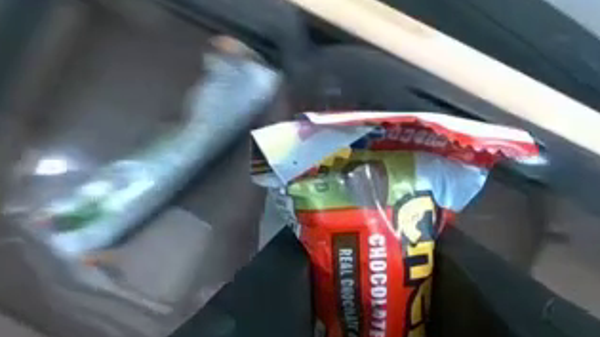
I want to know how far the spot at pixel (x=431, y=200) is from the camera. Answer in mm. No need to be exact.

The depth is 92 mm.

Could you work out the distance between the spot at pixel (x=431, y=200) and the spot at pixel (x=248, y=35) in mm? No need to be exact.

~218 mm

Camera distance of the spot at pixel (x=214, y=75) in mm? No need to be exact.

Roughly 282 mm.

How far do you reckon the spot at pixel (x=480, y=227) is from the spot at pixel (x=319, y=183) in mm? No need to be exact.

It comes to 221 mm.

The spot at pixel (x=256, y=23) vs the spot at pixel (x=319, y=183), which is nearer the lens?

The spot at pixel (x=319, y=183) is in front.

The spot at pixel (x=477, y=132) — depth in mm? No need to be exact.

95 mm, roughly.

Estimate depth: the spot at pixel (x=248, y=35). Answer in mm. No need to be exact.

I'd estimate 294 mm.

Estimate the true distance between the spot at pixel (x=477, y=132) and the spot at pixel (x=214, y=75). Answer in mm. No need to be exact.

About 203 mm.

